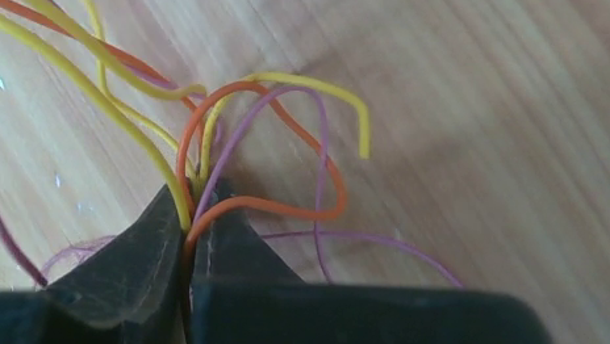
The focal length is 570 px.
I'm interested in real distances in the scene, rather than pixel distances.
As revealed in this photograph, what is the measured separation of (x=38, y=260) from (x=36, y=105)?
0.056 metres

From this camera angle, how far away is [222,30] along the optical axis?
0.135m

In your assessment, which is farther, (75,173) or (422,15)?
(75,173)

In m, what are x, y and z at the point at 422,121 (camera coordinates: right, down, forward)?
(0.025, -0.011, 0.130)

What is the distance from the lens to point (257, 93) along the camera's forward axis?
13.8cm

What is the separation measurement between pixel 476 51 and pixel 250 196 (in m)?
0.064

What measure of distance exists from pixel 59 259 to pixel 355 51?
0.121 m

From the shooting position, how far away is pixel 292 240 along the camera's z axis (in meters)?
0.149

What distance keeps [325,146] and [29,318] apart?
0.107m

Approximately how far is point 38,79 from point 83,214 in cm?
4.4

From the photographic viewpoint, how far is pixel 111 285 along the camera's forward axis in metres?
0.076

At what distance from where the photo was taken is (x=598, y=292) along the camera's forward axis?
0.132 meters

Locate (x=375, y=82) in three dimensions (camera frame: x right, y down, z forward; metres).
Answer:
(0.015, -0.020, 0.129)

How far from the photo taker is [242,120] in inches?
5.57

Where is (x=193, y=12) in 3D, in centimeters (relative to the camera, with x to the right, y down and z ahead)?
(-2.8, -4.0, 13.6)

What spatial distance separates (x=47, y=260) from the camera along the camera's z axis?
7.18 inches

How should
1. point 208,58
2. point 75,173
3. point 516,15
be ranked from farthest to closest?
point 75,173 → point 208,58 → point 516,15

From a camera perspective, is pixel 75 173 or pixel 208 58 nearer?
pixel 208 58

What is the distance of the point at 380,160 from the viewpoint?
0.136m

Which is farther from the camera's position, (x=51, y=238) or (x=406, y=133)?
(x=51, y=238)

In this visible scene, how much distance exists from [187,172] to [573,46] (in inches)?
3.48

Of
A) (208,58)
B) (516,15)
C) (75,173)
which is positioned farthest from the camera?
(75,173)

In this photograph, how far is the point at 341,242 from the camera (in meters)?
0.146
